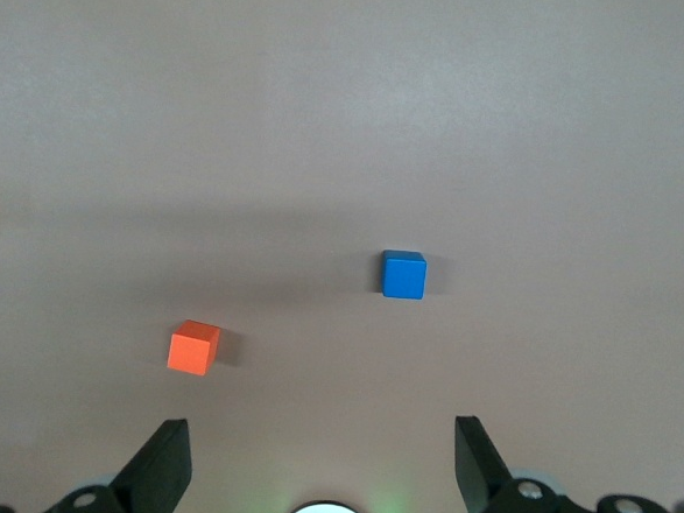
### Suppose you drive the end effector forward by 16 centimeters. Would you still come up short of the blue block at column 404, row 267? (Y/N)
Y

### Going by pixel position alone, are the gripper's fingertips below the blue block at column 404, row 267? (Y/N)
Y

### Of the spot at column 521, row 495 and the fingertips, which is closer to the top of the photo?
the fingertips

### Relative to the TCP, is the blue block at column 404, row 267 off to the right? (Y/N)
Y

